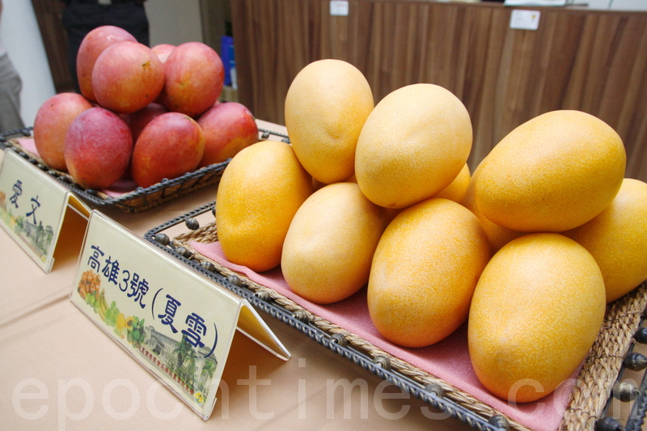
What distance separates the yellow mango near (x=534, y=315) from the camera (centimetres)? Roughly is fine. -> roughly 40 cm
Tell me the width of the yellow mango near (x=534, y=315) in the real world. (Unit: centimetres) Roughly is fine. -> roughly 10 cm
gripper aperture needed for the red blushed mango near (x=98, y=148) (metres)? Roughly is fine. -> roughly 0.09 m
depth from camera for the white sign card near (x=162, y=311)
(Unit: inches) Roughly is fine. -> roughly 19 in
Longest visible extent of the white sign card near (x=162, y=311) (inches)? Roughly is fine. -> roughly 8 in
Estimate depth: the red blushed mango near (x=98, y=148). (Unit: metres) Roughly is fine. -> roughly 0.71 m
